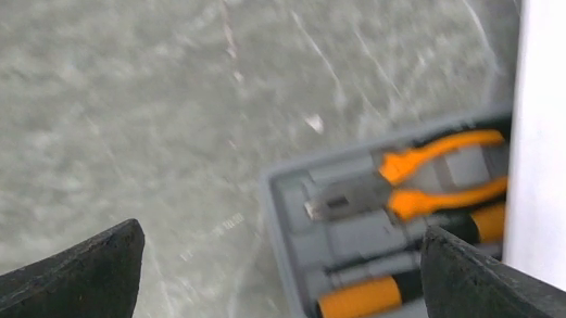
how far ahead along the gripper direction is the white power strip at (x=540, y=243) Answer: 4.1 cm
